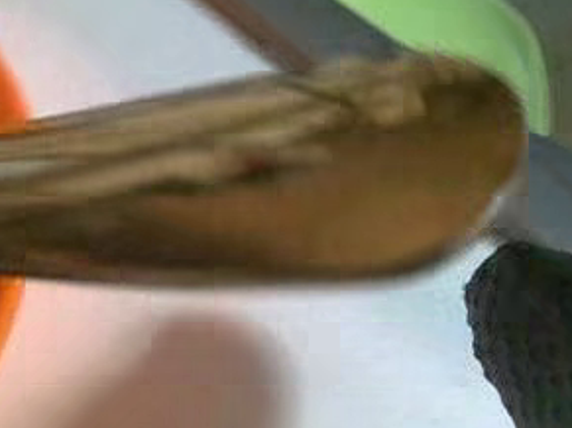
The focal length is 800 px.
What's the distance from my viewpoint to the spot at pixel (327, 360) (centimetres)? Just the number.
13.1
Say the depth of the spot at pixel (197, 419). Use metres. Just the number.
0.121
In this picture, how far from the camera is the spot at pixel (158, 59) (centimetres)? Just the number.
17.1
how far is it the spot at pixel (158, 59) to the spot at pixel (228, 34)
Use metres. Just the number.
0.018
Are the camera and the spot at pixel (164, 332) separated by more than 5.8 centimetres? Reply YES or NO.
YES.
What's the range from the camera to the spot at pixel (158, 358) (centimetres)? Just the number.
12.4
